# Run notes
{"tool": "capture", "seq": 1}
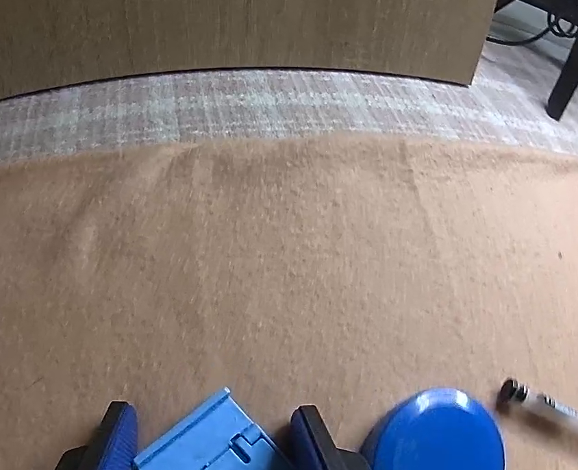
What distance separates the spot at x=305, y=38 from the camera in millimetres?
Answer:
Approx. 209 millimetres
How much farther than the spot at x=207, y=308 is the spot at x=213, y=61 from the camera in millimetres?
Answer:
Approx. 71 millimetres
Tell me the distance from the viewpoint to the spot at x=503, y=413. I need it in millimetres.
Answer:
Approx. 133 millimetres
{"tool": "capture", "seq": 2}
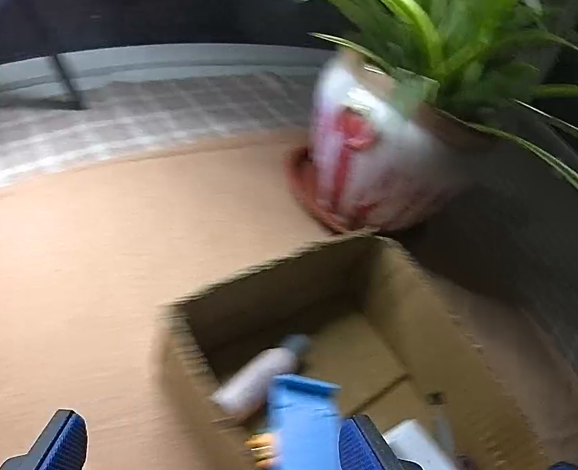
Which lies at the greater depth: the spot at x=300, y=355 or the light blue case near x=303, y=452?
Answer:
The spot at x=300, y=355
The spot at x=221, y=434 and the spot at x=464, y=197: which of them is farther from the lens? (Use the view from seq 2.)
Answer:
The spot at x=464, y=197
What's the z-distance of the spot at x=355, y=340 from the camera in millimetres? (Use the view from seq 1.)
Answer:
Approx. 139 millimetres
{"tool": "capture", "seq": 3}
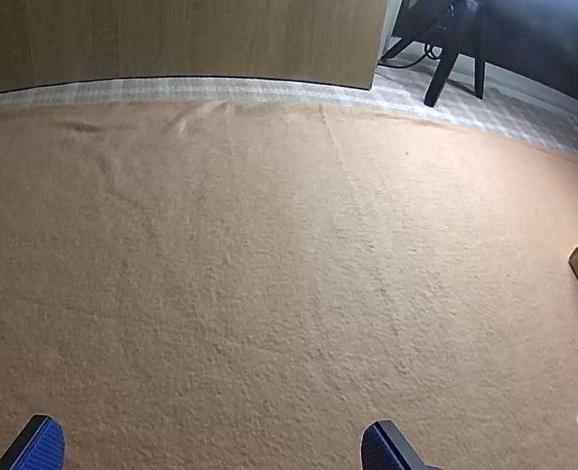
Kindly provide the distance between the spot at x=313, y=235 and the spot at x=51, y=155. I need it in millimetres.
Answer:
Approx. 224 millimetres
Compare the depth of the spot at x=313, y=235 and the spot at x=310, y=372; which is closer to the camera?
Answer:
The spot at x=310, y=372
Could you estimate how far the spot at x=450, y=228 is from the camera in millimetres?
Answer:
Approx. 344 millimetres
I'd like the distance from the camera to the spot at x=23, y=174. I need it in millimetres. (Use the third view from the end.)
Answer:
Approx. 154 millimetres
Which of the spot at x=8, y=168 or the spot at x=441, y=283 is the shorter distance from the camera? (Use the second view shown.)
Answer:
The spot at x=8, y=168
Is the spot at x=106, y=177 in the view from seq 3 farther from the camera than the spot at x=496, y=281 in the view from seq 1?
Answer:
Yes
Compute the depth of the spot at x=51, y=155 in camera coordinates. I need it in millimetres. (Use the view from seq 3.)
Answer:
Approx. 310 millimetres
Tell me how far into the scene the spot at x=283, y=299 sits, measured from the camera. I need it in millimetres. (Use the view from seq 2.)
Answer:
Approx. 267 millimetres
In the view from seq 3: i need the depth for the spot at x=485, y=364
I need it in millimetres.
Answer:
Approx. 263 millimetres
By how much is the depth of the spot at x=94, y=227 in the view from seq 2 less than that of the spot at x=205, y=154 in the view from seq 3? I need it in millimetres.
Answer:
52 millimetres
